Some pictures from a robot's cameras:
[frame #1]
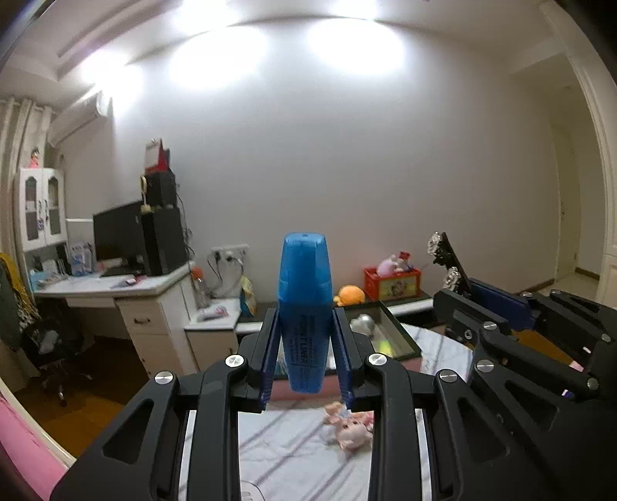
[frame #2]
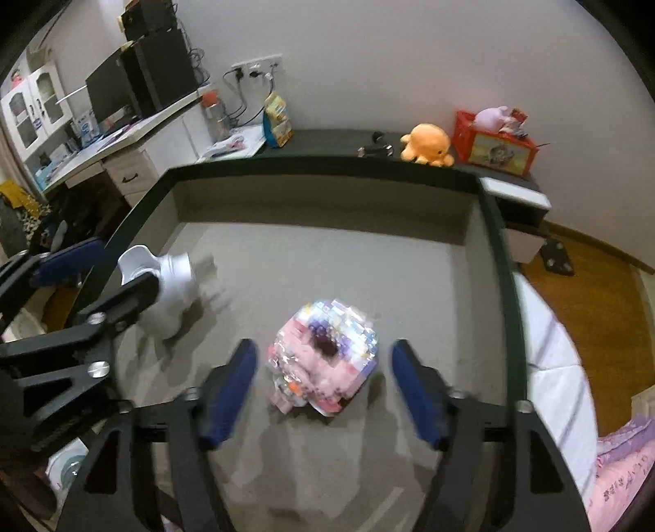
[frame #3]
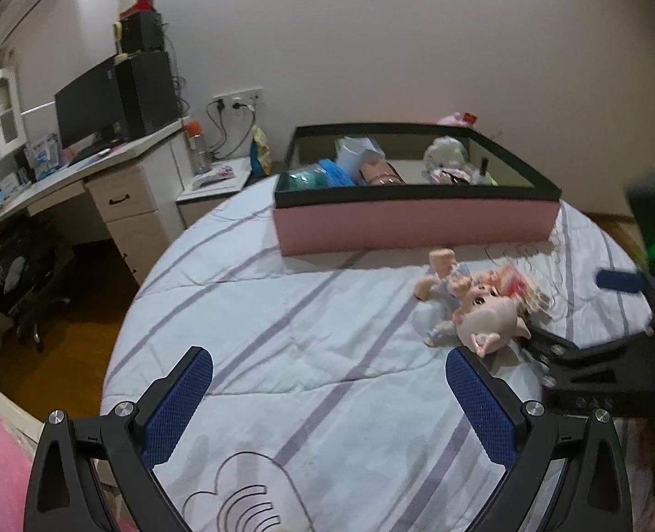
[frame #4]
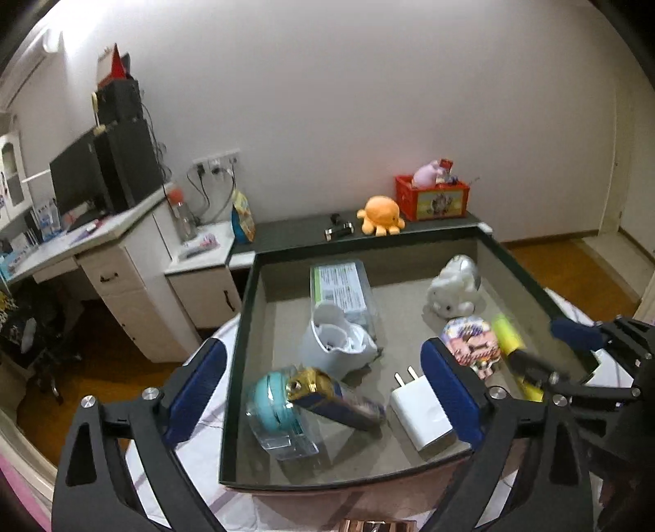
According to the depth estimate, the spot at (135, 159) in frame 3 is 0.747 meters from the camera.
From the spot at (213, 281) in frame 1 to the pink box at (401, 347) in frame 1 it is 1.315 meters.
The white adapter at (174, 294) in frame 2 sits 0.133 meters from the camera.
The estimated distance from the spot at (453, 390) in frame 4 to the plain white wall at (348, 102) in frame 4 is 1.172 meters.
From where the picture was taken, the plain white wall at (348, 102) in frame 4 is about 0.943 meters away.
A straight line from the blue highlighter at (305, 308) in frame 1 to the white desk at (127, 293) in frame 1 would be 1.200 meters long.
